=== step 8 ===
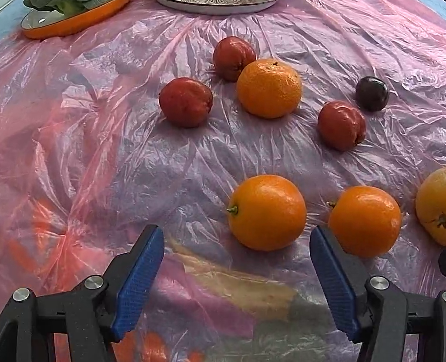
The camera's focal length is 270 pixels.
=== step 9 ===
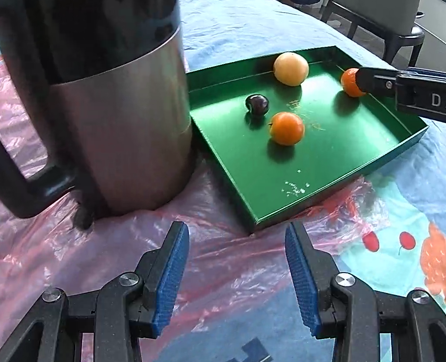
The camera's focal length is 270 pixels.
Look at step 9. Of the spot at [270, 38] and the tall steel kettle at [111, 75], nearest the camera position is the tall steel kettle at [111, 75].
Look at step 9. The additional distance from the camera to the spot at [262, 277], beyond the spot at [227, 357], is 1.3 inches.
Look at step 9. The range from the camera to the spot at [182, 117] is 8.7 inches.
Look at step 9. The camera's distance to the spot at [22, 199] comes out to 5.2 inches.
